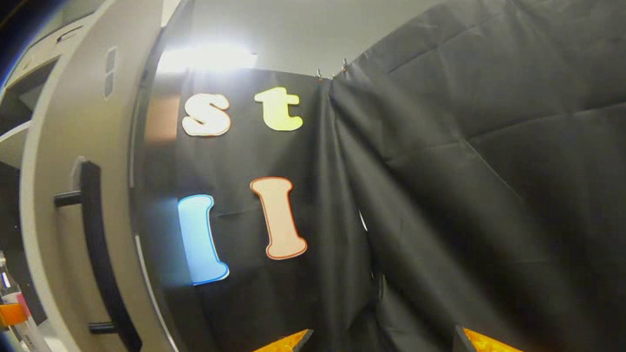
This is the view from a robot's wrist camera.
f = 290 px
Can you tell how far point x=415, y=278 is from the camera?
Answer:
Estimated at 0.725m.
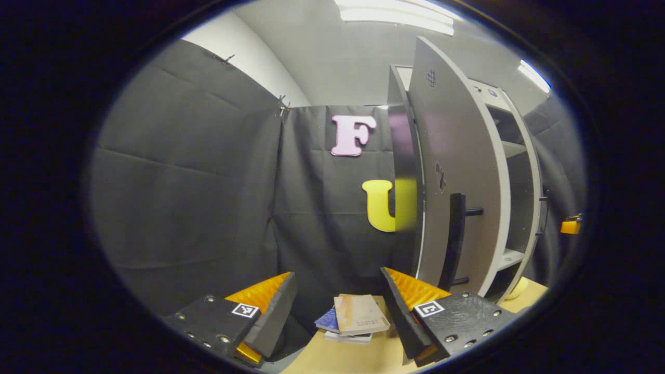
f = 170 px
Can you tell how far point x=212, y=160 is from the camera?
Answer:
Estimated at 0.514m.
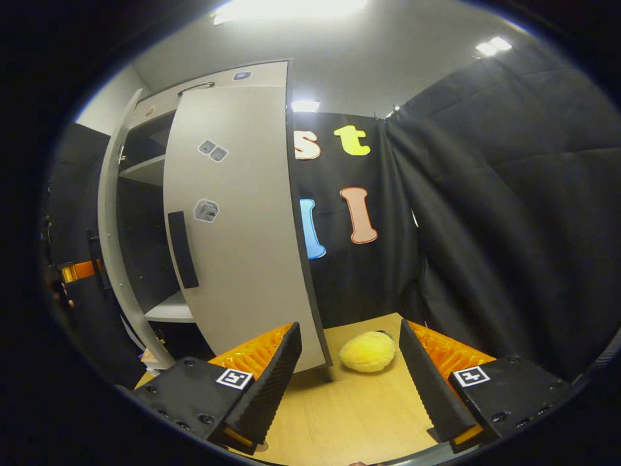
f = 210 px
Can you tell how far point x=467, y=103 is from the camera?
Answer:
Estimated at 0.525m.
